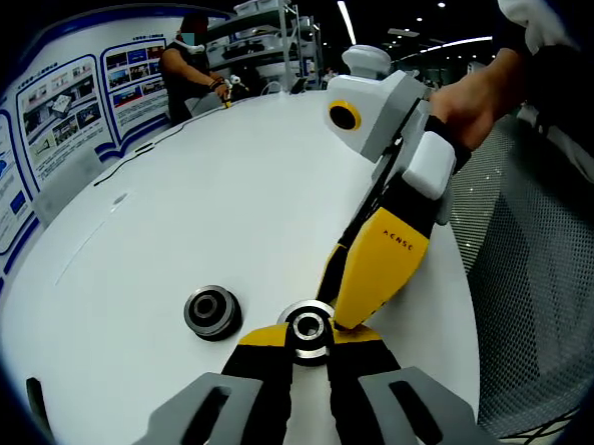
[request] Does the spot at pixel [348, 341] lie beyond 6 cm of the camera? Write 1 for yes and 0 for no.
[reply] 1
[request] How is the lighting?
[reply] Bright on the table, dark in the background.
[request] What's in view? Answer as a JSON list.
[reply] ["white table", "two small round metal parts", "black and yellow gripper jaws", "white, black and yellow handheld gripper", "hand", "person in the background", "wall posters", "shelving", "black mesh"]
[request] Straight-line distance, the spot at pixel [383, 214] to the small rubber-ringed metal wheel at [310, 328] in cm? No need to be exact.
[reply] 10 cm
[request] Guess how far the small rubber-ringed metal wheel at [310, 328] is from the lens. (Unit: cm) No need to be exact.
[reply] 13 cm
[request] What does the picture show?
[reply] A wide-angle view of gripper jaws and a second, hand-held gripper meeting at a small round metal part on a white table, with another round part nearby.
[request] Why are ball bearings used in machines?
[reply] They reduce friction between moving parts, so shafts and wheels can turn smoothly.
